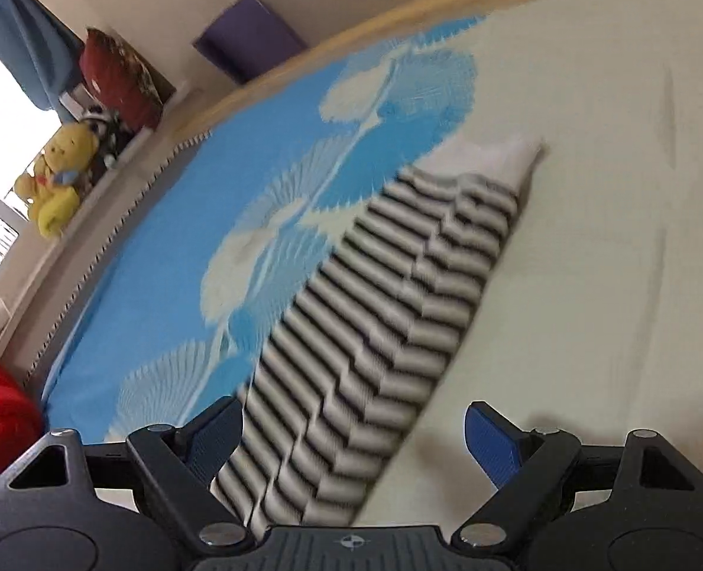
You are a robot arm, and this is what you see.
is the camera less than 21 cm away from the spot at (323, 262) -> no
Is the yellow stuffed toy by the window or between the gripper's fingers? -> The yellow stuffed toy is by the window.
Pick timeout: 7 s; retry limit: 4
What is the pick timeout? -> 7 s
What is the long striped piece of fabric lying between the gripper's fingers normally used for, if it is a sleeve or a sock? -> It is normally worn on the body to cover an arm or a foot and leg.
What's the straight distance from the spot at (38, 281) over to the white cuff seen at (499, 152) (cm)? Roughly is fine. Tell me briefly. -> Straight line: 127 cm.
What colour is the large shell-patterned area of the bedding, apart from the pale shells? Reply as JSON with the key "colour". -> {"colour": "blue"}
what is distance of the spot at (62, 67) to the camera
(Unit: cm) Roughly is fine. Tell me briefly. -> Around 138 cm.
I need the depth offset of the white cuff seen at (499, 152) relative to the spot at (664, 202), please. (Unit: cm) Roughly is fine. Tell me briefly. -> 11 cm behind.
